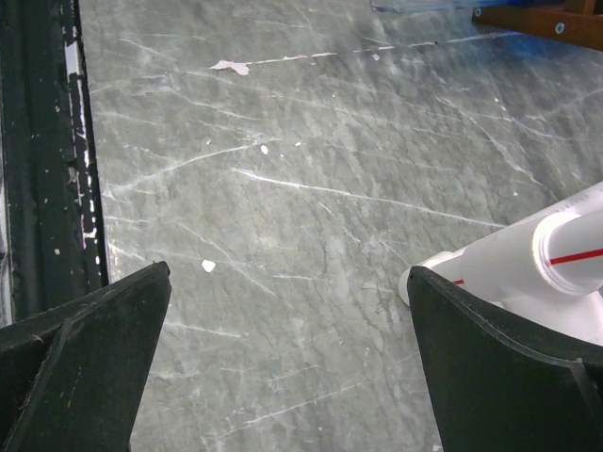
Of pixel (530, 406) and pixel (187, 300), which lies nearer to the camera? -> Pixel (530, 406).
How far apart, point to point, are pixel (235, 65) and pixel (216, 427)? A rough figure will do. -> About 293 mm.
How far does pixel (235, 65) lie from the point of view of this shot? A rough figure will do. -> About 360 mm.
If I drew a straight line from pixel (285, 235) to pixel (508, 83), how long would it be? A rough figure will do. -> About 267 mm.
